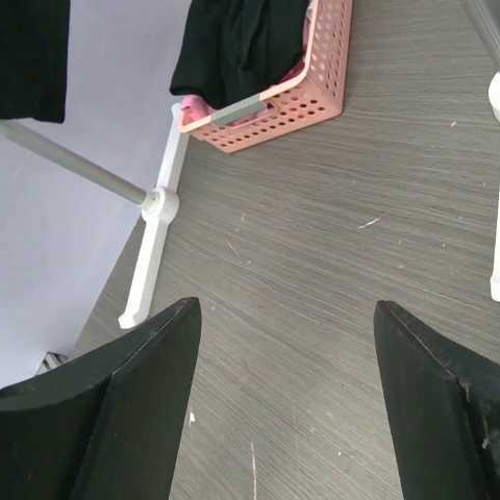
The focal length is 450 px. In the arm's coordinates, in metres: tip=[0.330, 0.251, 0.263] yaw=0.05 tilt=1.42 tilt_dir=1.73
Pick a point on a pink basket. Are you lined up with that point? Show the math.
Pink basket: pixel (303, 101)
Where the gripper would land, going straight down: (494, 414)
Error right in the picture: about -0.118 m
Error up in the picture: about 0.341 m
Picture right, in the arm's axes = (cos(yaw), sin(yaw)) = (cos(0.05), sin(0.05)) = (0.999, 0.050)
Picture up, in the arm's axes = (-sin(yaw), cos(yaw)) = (-0.050, 0.999)
Move = error right * picture right + error up * picture up = -0.118 * (0.999, 0.050) + 0.341 * (-0.050, 0.999) = (-0.135, 0.335) m
Target = tip + move = (0.330, 0.251) + (-0.135, 0.335) = (0.195, 0.586) m
Length of the move = sqrt((-0.135)^2 + 0.335^2) = 0.361 m
Lined up (within 0.02 m)? 0.361 >= 0.02, so no
